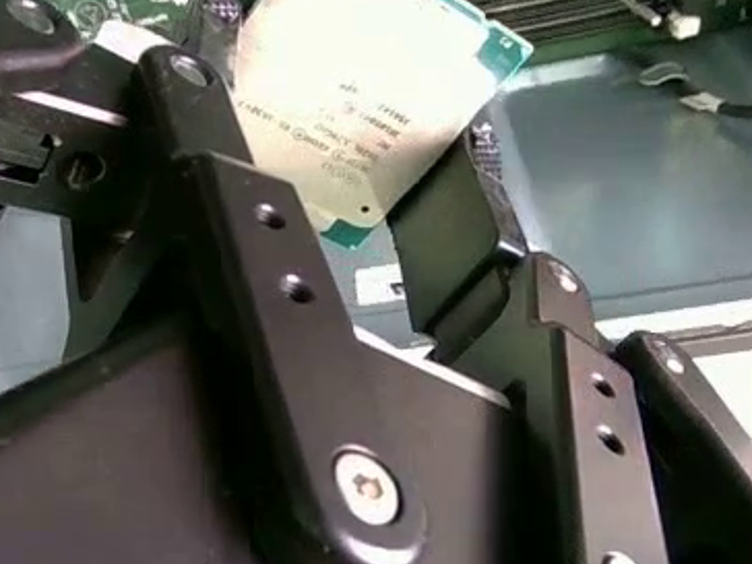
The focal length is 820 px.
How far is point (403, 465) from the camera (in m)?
0.071
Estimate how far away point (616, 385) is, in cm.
10.3
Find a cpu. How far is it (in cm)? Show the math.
Pixel: (381, 104)
Edges: (251, 3), (444, 152)
Size in pixels = sqrt((444 - 251)^2 + (152 - 3)^2) = 244 px
Real size: about 4.5 cm
Depth = focal length * real size / size in pixels = 820 * 4.5 / 244 = 15.1 cm
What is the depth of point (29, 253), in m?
0.321
